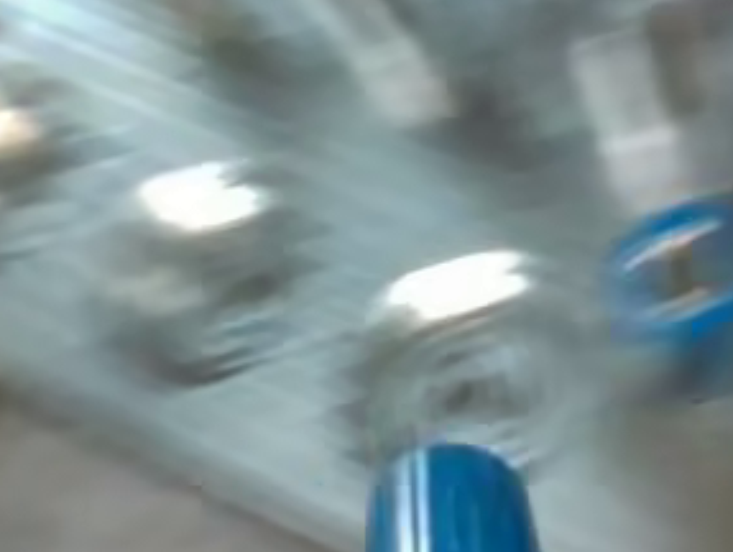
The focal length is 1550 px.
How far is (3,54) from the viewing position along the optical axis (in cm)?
28.7

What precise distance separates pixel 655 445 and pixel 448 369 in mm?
36

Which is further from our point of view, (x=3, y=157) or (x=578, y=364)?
(x=3, y=157)

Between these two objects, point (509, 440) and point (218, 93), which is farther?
point (218, 93)

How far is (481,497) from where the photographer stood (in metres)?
0.12

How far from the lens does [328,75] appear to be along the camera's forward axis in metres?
0.27

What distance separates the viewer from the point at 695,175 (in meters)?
0.25

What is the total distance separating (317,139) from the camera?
0.876ft

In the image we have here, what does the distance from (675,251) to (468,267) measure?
2.37 inches

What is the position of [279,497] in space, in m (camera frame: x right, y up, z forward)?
(-0.014, -0.036, 0.255)

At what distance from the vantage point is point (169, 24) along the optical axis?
0.917 feet

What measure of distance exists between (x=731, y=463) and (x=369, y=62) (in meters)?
0.09

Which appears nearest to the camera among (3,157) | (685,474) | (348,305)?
(685,474)

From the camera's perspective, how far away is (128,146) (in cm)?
27.6

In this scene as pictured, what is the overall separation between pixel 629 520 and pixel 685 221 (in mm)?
58

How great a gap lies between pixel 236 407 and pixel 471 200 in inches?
2.06

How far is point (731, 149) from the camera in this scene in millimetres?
247

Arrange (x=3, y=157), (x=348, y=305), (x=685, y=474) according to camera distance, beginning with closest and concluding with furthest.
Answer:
1. (x=685, y=474)
2. (x=348, y=305)
3. (x=3, y=157)

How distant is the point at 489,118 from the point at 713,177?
0.04 meters

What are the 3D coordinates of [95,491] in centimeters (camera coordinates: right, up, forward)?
(-5.6, -4.5, 32.4)

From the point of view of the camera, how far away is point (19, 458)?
33.0cm

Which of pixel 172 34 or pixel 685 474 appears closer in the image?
pixel 685 474

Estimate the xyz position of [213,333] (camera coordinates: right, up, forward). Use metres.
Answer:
(-0.026, -0.010, 0.266)
